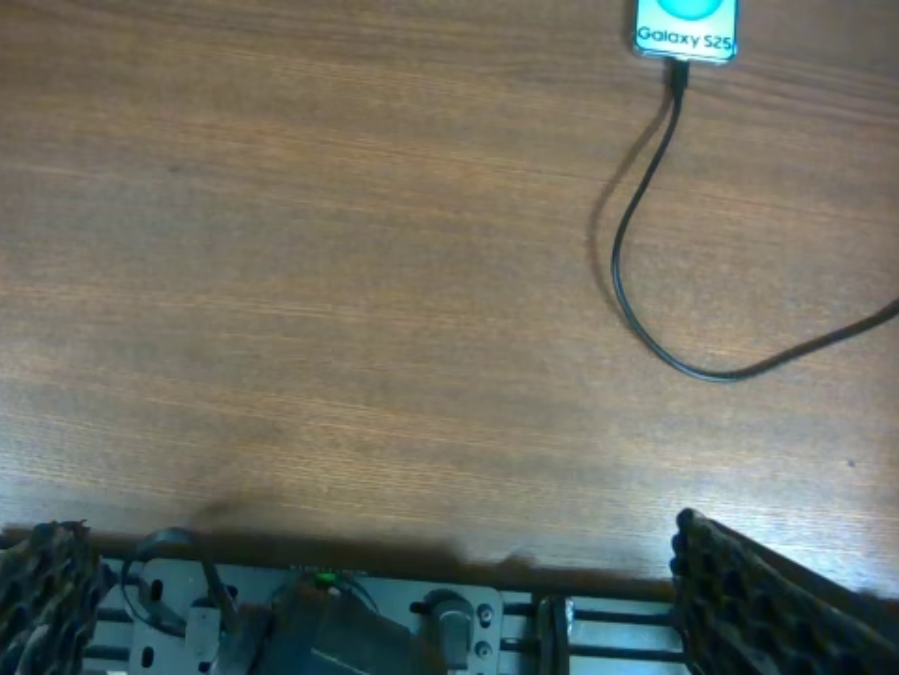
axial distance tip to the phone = 38 cm.
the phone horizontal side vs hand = Right.
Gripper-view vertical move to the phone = Up.
